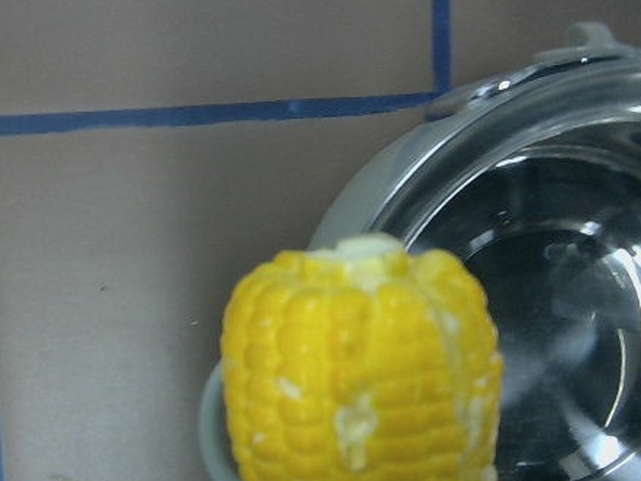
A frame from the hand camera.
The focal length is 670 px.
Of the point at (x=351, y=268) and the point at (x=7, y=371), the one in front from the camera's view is the point at (x=351, y=268).
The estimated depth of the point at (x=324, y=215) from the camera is 0.35 m.
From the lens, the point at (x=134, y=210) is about 0.35 m away.
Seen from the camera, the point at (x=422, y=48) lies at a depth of 0.36 m.
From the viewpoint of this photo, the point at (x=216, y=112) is 0.35 m away.
